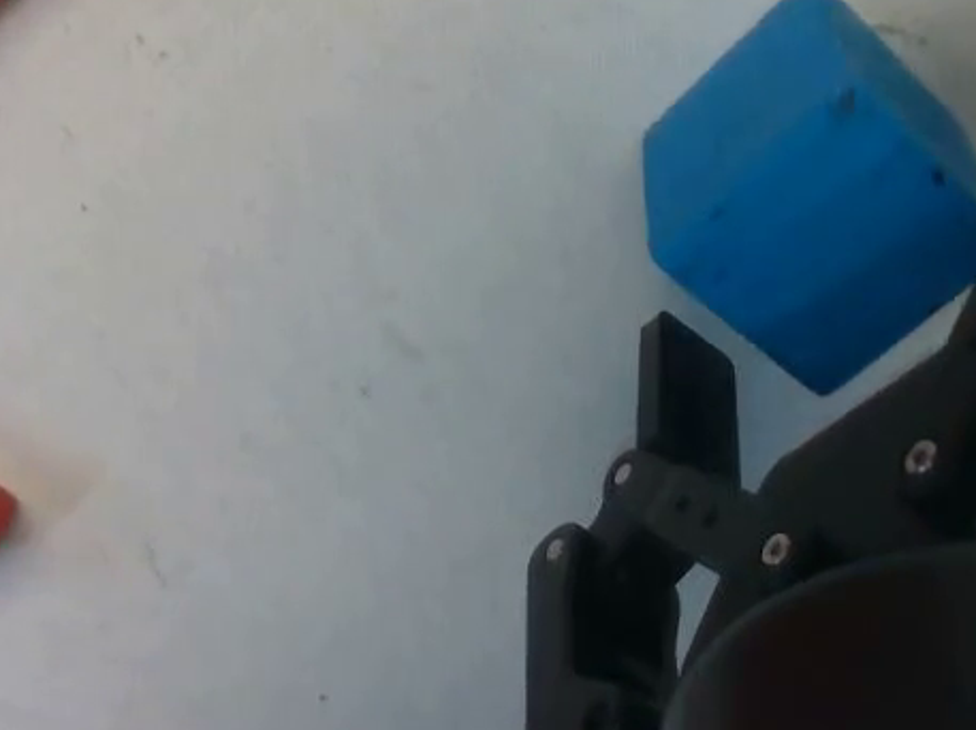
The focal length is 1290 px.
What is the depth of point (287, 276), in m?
0.290
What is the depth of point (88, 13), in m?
0.251
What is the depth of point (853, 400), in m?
0.321
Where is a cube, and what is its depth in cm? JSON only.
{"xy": [814, 205], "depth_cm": 23.1}
